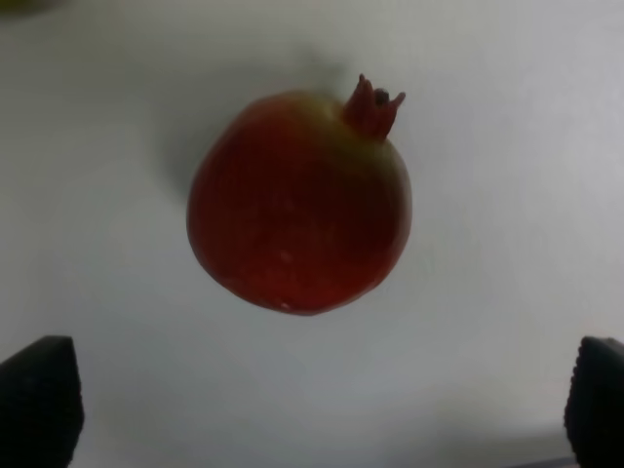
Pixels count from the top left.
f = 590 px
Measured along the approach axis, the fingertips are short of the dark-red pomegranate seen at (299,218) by 5.9 cm.
